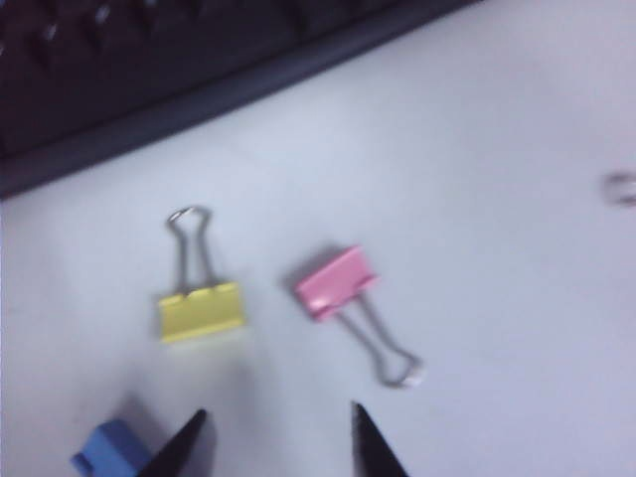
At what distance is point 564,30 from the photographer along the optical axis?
0.191 m

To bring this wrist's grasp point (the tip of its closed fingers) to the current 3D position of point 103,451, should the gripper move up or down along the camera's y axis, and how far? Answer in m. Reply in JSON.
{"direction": "down", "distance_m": 0.023}

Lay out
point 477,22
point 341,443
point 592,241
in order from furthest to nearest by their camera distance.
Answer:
point 477,22 > point 592,241 > point 341,443

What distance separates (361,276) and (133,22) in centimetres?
11.5

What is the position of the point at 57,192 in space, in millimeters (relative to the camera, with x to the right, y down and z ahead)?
(-95, -17, 160)

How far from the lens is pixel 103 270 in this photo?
15.2 centimetres

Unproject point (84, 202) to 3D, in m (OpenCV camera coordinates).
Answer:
(-0.085, -0.013, 0.159)

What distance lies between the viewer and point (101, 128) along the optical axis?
0.488 ft

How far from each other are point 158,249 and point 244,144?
49 mm

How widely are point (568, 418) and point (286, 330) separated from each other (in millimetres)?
93

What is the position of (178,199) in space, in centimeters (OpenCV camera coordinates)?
(-5.3, -1.4, 16.1)

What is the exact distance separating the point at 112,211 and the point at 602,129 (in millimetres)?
185

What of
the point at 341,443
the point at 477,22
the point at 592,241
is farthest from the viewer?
the point at 477,22

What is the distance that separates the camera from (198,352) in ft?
0.474

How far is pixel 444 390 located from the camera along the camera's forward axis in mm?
143

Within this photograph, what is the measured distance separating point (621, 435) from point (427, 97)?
0.133 metres

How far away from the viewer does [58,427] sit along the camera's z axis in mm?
136

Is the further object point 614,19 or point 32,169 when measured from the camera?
point 614,19

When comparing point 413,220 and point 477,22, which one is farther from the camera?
point 477,22

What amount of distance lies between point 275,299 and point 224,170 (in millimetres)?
52

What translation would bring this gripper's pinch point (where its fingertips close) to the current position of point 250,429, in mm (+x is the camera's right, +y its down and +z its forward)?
(-14, 20, 43)

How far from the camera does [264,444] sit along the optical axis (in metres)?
0.137

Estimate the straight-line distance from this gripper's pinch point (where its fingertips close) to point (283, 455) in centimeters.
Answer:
4.9

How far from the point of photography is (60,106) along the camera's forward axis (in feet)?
0.481

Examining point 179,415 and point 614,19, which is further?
point 614,19

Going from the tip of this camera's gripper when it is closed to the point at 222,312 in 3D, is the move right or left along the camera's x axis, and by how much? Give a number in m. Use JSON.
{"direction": "left", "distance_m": 0.024}

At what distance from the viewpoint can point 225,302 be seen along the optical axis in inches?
5.76
